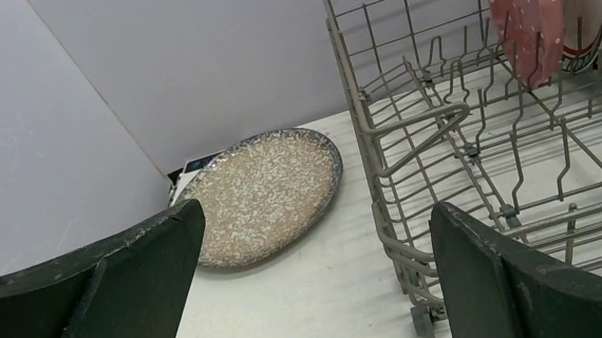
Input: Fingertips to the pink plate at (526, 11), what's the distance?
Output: 441 millimetres
